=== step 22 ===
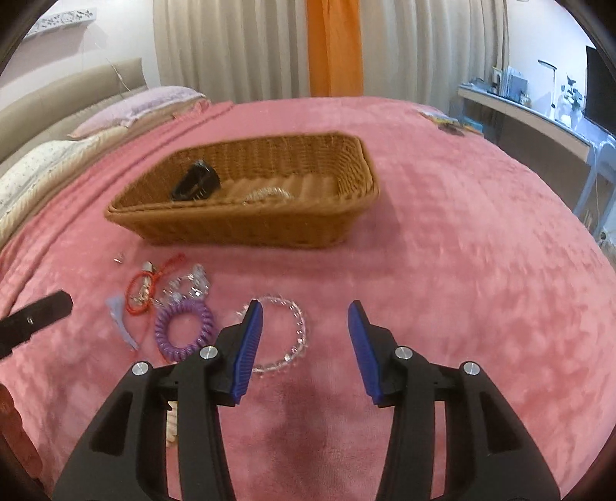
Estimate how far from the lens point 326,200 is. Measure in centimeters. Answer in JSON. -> {"result_cm": 16.3}
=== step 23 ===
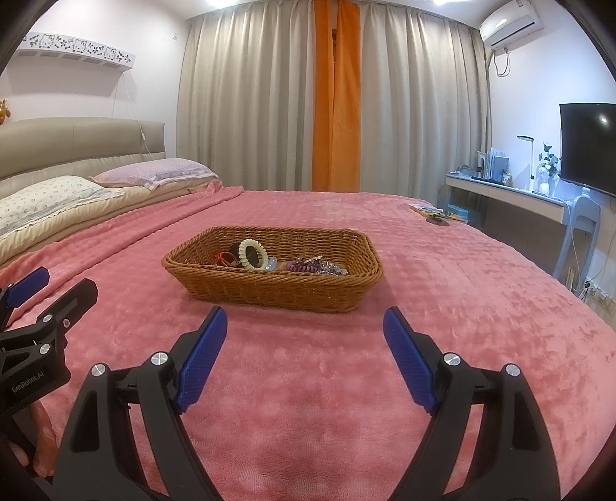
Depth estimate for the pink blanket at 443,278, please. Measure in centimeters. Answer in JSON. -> {"result_cm": 37.5}
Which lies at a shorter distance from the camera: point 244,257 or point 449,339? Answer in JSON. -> {"result": "point 449,339"}
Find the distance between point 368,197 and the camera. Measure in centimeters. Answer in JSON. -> {"result_cm": 131.2}
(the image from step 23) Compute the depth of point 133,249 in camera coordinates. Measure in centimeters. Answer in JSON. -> {"result_cm": 48.1}
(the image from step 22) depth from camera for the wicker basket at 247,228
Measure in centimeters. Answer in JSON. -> {"result_cm": 19.7}
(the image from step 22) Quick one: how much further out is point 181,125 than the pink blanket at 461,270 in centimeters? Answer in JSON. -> {"result_cm": 65.4}
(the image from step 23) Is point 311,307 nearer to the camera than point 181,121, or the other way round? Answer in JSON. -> {"result": "point 311,307"}
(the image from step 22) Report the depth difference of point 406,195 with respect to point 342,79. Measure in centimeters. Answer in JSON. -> {"result_cm": -122.1}
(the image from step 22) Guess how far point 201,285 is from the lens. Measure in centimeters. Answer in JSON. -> {"result_cm": 18.2}
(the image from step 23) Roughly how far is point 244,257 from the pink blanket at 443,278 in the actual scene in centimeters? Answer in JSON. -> {"result_cm": 34.0}
